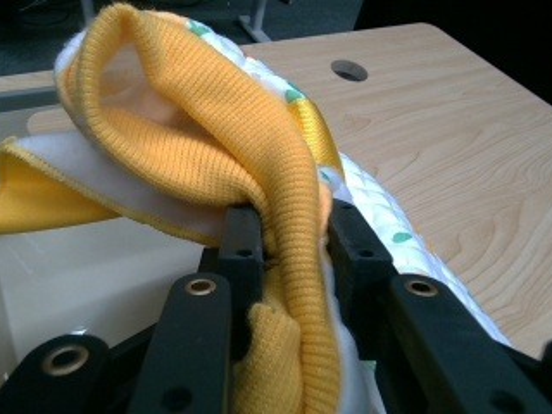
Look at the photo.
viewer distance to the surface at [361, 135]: 39.8 centimetres
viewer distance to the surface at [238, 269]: 7.6 centimetres
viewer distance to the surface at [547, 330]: 29.9 centimetres
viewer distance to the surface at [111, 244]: 25.0 centimetres
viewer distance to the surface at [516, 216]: 37.3 centimetres
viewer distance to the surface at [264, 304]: 8.2 centimetres
